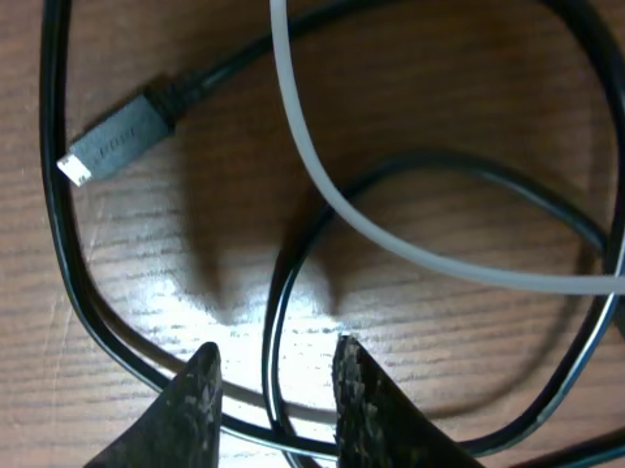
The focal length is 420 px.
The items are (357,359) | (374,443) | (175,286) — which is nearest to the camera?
(374,443)

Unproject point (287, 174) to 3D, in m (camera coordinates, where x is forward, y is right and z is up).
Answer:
(0.099, -0.006, 0.014)

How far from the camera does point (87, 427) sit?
117mm

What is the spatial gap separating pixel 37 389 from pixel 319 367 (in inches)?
3.16

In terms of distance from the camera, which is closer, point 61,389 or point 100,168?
point 100,168

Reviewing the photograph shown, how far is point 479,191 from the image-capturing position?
0.103 meters

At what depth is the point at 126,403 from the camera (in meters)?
0.115

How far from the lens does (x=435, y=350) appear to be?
0.116m

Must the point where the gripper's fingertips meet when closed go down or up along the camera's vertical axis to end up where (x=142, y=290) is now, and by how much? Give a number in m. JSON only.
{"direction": "up", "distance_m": 0.020}

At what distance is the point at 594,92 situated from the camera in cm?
9.8

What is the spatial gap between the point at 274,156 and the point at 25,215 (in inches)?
2.47

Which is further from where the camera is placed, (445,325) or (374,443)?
(445,325)

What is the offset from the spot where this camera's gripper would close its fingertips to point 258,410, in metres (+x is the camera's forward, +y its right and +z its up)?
(0.024, -0.005, -0.015)

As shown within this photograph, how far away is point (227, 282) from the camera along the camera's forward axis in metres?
0.106

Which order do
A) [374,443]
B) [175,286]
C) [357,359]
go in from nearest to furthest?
[374,443] < [357,359] < [175,286]

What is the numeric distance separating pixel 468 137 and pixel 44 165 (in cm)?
9.8

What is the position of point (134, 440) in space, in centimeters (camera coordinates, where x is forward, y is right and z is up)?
(6.0, -2.6, -3.0)

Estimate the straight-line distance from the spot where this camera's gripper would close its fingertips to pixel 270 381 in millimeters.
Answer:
21

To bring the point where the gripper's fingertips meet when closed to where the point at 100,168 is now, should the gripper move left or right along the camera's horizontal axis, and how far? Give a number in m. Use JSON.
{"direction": "left", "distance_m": 0.038}

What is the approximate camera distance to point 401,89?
0.310 feet

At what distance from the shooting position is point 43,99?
0.088 meters

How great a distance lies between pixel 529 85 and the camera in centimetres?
9.6

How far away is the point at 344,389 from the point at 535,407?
0.069m

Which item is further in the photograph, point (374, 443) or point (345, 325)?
point (345, 325)

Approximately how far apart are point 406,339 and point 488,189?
0.142ft

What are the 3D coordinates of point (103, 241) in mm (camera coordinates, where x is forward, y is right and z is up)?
(100, -52, -2)
